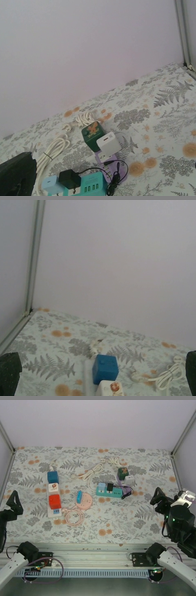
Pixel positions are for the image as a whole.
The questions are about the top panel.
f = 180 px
Shift the hand to face the purple strip at pixel (115,164): how much over and up or down? Use centimeters. Use signs: + is left and up.
Answer: [1.0, -27.1]
Say whether the arm needs to shift left or right to align with the green cube at pixel (91,132).
Answer: left
wrist view, fingers at the teal power strip at pixel (94,184), up or down?
Answer: down
How far laterally do the gripper fingers have to travel to be aligned with the black plug at pixel (69,178)? Use centimeters. Positive means left.
Answer: 11.7
